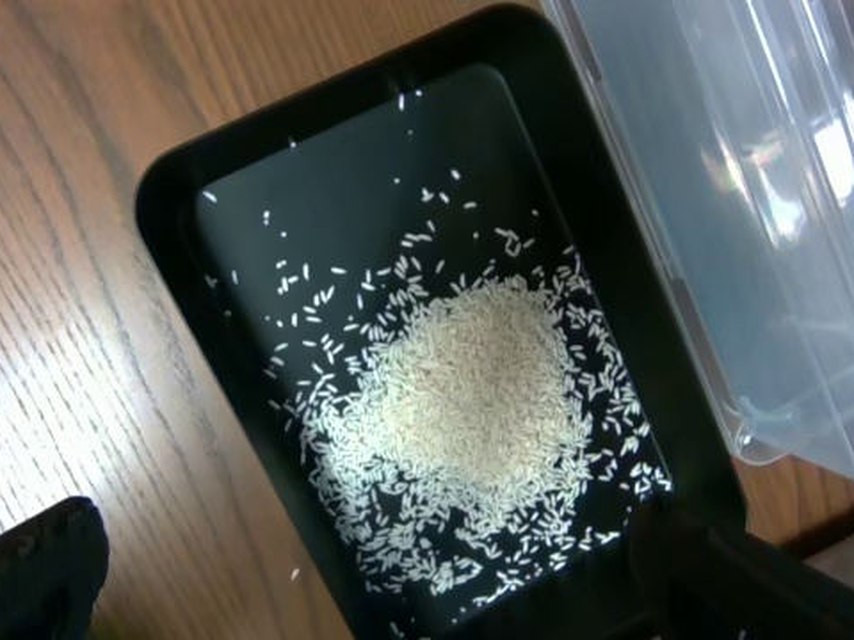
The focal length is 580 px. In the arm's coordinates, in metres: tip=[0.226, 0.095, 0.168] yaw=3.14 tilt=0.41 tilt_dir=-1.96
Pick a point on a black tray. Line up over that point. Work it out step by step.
Black tray: pixel (491, 68)
Going straight down, the gripper lands at: (300, 366)
Offset right in the image: about 0.087 m
Offset up in the image: about 0.137 m
Image right, in the arm's axes = (cos(yaw), sin(yaw)) = (cos(3.14), sin(3.14)) = (-1.000, 0.002)
Image up, in the arm's axes = (-sin(yaw), cos(yaw)) = (-0.002, -1.000)
Move = offset right * image right + offset up * image up = 0.087 * (-1.000, 0.002) + 0.137 * (-0.002, -1.000) = (-0.087, -0.137) m
New position = tip + move = (0.226, 0.095) + (-0.087, -0.137) = (0.139, -0.042) m
Distance to move = sqrt((-0.087)^2 + (-0.137)^2) = 0.162 m
Lined up before the move (within 0.02 m)? 0.162 >= 0.02, so no
